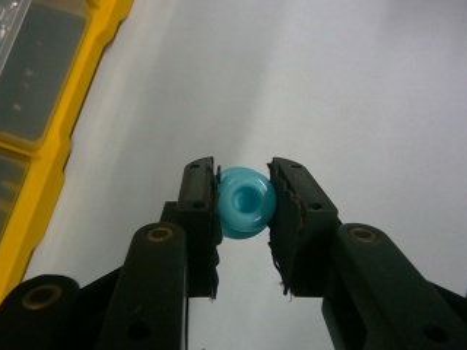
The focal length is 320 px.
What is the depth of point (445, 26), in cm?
23.9
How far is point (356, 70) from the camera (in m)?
0.24
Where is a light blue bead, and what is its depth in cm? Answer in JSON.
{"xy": [248, 200], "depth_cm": 9.8}
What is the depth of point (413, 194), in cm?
22.3
